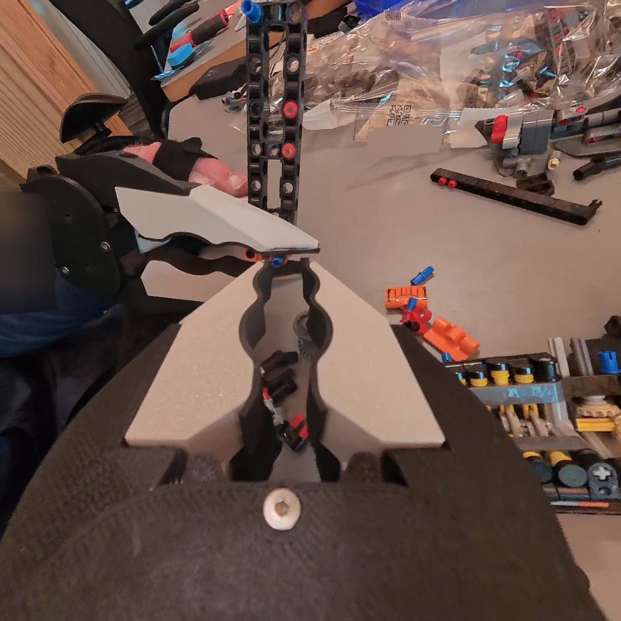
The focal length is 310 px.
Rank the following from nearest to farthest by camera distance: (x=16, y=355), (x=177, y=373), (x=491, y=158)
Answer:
1. (x=177, y=373)
2. (x=491, y=158)
3. (x=16, y=355)

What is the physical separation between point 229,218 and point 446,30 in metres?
0.311

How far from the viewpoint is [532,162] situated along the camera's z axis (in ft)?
0.732

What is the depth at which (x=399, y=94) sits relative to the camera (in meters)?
0.251

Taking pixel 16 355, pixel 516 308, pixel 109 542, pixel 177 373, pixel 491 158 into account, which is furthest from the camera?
pixel 16 355

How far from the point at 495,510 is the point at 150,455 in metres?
0.062

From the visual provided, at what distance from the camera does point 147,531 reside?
4.7 centimetres

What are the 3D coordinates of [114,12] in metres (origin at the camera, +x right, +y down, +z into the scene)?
(-0.847, -1.287, 1.204)

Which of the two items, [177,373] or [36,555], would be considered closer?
[36,555]

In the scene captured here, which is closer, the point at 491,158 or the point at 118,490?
the point at 118,490

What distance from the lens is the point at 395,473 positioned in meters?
0.064

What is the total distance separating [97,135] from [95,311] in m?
0.360

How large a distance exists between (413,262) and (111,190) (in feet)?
0.607

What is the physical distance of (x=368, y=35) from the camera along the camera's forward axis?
13.24 inches

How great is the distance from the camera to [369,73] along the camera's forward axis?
298 millimetres

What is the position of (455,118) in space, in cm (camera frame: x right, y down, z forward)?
(11.2, -15.2, 24.6)

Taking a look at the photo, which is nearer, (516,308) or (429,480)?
(429,480)

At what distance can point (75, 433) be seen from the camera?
0.062m

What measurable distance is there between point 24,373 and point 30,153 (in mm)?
457

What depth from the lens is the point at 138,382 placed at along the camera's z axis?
7.3 centimetres

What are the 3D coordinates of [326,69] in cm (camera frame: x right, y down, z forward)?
(1.6, -26.8, 33.1)

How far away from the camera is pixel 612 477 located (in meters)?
0.108

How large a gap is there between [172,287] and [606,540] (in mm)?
213
